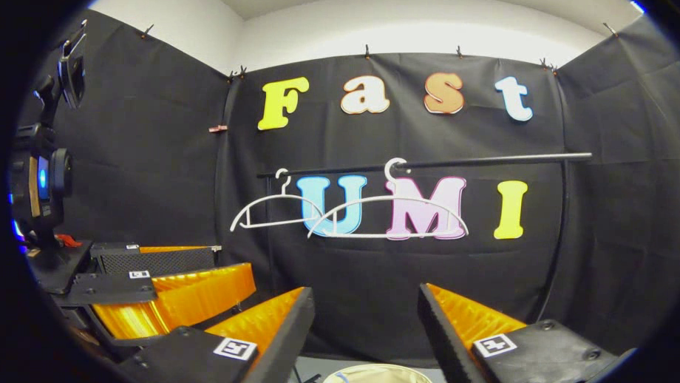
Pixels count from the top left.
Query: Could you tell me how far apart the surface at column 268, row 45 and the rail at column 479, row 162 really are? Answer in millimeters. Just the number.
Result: 1997
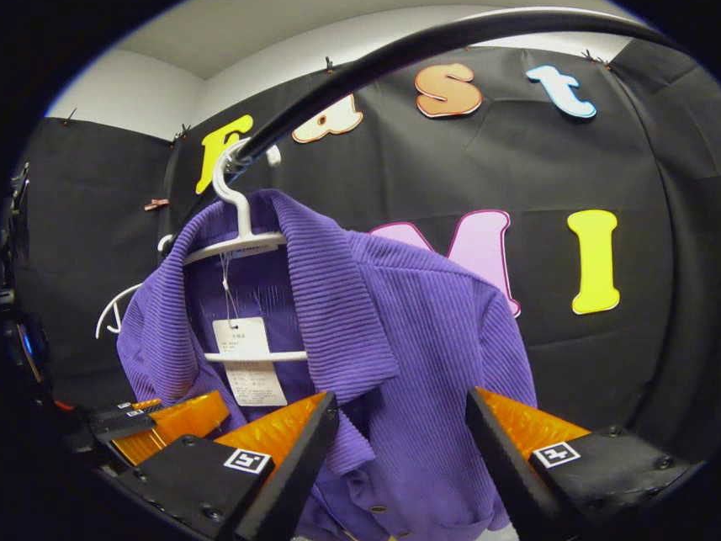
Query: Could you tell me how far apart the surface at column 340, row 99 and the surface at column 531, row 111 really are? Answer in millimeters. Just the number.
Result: 728
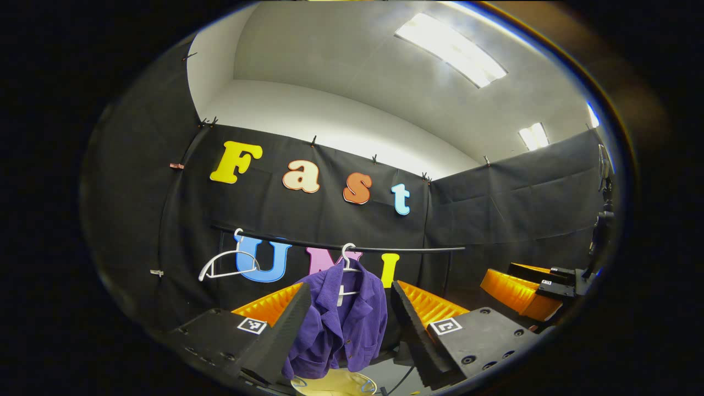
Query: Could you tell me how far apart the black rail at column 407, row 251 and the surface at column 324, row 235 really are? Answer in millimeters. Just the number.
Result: 584
